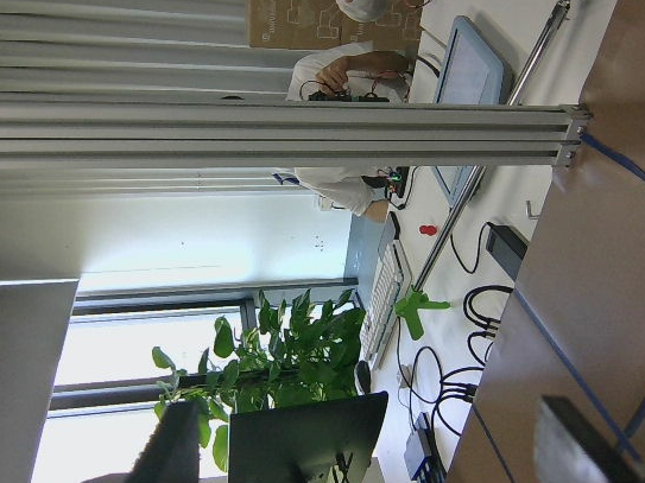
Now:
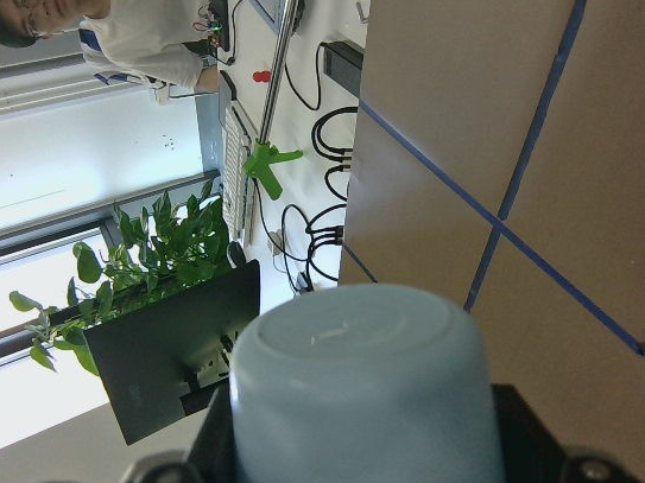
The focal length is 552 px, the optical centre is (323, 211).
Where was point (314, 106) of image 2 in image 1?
[469, 269]
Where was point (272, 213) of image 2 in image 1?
[408, 347]
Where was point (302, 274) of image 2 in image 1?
[423, 415]
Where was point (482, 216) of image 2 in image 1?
[610, 427]
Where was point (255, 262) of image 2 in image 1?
[385, 394]
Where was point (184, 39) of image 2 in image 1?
[364, 174]
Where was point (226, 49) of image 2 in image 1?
[400, 196]
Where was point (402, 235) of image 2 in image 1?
[530, 417]
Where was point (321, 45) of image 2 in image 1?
[487, 224]
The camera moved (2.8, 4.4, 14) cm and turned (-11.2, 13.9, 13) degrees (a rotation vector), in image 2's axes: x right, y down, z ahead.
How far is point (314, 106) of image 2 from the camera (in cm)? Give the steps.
Match in image 1: (469, 269)
Lens distortion: small
Corrected for the turn = (469, 269) rotated by (11.2, -13.9, -13) degrees = (330, 143)
Disparity in y = 143 - 106 = 37 px
Pixels from centre = 143 - 211 = -68 px
Depth = (focal length × move down - pixels from centre × move ahead) / disparity = (552 × 4.4 - (-68) × 14) / 37 = (2428.8 - (-952)) / 37 = 3380.8 / 37 = 91.4 cm
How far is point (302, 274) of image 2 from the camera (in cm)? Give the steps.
Match in image 1: (423, 415)
Lens distortion: small
Corrected for the turn = (423, 415) rotated by (11.2, -13.9, -13) degrees = (316, 286)
Disparity in x = 316 - 302 = 14 px
Pixels from centre = 316 - 323 = -7 px
Depth = (focal length × move right - pixels from centre × move ahead) / disparity = (552 × 2.8 - (-7) × 14) / 14 = (1545.6 - (-98)) / 14 = 1643.6 / 14 = 117.4 cm
